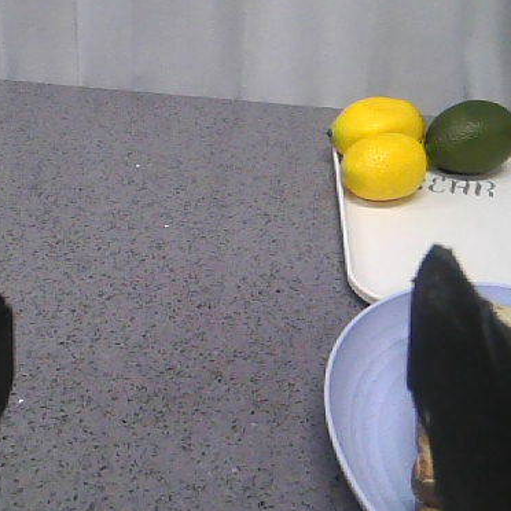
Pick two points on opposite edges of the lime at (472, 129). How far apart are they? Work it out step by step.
Real size ≈ 6.6 cm
Edges: (472, 100), (472, 173)
Size in pixels = 173 − 100 = 73 px
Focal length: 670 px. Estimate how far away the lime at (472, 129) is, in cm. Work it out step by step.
Distance from the camera = focal length × real size / size in pixels = 670 × 6.6 / 73 = 60.6 cm
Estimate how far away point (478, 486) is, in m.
0.09
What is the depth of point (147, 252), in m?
0.49
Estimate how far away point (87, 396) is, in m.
0.37
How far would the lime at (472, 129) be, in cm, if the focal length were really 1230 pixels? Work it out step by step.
Distance from the camera = focal length × real size / size in pixels = 1230 × 6.6 / 73 = 111.2 cm
